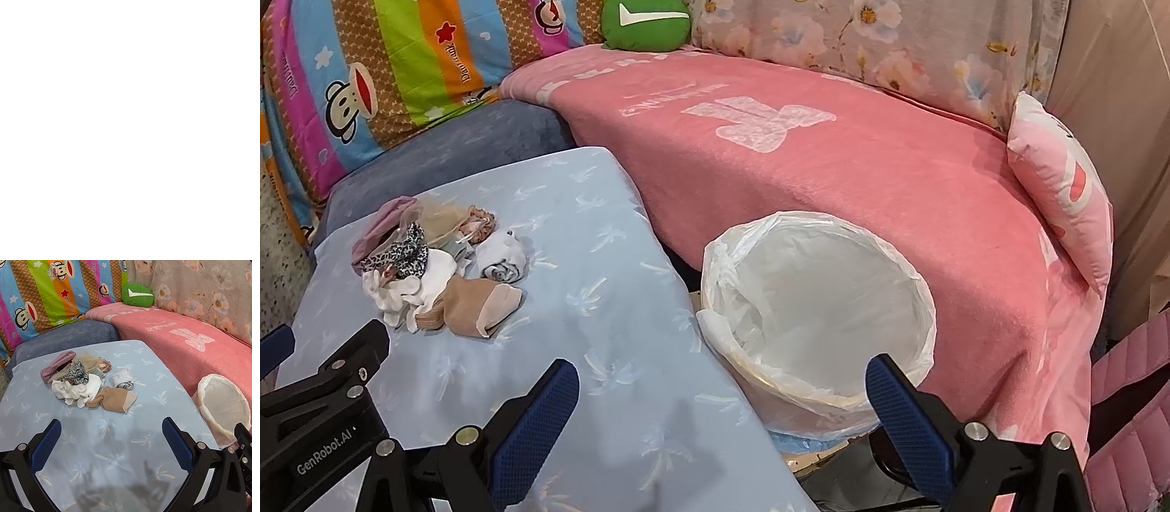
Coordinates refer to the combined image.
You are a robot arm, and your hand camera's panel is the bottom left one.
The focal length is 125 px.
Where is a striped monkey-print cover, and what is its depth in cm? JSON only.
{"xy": [41, 291], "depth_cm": 59.5}
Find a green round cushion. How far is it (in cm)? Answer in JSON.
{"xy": [136, 294], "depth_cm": 101.0}
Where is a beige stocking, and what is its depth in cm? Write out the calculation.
Pixel: (113, 400)
Opposite edges: (109, 411), (113, 387)
Span in pixels = sqrt((113 - 109)^2 + (411 - 387)^2) = 24 px
Real span: about 5.8 cm
Distance = focal length * real span / span in pixels = 125 * 5.8 / 24 = 30.2 cm
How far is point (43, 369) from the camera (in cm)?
35.7
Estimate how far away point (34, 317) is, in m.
0.705
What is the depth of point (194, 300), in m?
0.695
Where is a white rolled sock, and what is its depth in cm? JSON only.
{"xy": [123, 379], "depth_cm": 33.0}
